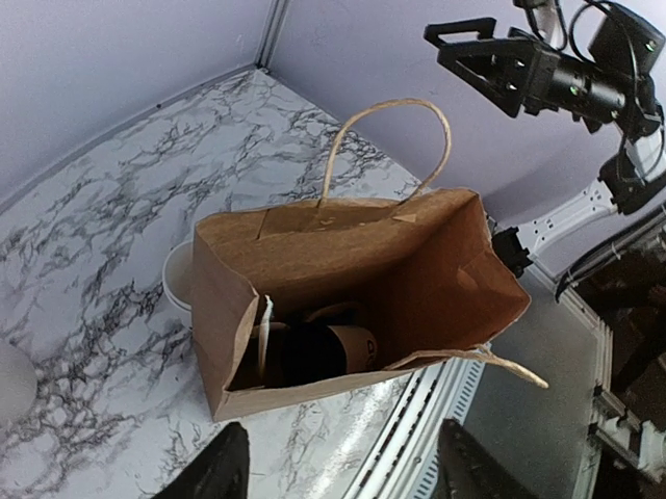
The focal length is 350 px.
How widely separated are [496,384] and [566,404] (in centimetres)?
23.4

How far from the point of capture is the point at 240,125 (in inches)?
27.24

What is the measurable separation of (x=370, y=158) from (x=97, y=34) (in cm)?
62.0

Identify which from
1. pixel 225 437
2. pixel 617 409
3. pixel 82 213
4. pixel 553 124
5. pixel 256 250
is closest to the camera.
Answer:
pixel 225 437

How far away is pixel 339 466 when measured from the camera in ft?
1.409

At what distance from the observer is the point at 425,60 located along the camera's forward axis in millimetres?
676

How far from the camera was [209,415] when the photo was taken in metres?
0.406

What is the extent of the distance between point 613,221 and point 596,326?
348mm

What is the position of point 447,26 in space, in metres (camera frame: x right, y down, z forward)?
(0.108, -0.230, 0.289)

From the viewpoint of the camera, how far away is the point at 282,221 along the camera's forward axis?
25.2 centimetres

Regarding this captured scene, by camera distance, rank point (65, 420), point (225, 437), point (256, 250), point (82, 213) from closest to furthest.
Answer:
point (225, 437)
point (256, 250)
point (65, 420)
point (82, 213)

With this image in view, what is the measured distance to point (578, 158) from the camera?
61.8cm

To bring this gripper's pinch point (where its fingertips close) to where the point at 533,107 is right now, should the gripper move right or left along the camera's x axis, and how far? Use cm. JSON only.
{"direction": "right", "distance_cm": 16.9}

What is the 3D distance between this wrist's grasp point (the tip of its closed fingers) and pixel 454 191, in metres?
0.265

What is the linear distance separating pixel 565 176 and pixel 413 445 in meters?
0.637

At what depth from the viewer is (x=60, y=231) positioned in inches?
17.30

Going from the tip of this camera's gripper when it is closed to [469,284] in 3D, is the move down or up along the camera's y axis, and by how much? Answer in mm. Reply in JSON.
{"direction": "up", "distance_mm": 26}

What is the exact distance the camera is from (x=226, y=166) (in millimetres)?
622

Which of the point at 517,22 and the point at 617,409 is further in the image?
the point at 617,409

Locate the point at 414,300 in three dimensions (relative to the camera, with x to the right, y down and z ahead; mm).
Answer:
(88, 52, 404)

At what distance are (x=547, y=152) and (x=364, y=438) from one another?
67.3 cm

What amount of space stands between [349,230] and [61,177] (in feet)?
1.788

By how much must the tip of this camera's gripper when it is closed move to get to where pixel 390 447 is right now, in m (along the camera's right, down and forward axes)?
(0.075, 0.232, 0.375)

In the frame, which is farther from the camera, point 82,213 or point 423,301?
point 82,213

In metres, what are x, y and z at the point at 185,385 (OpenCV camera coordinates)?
(-0.204, 0.171, 0.415)

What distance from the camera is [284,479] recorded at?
15.58 inches

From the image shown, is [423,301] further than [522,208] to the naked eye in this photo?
No
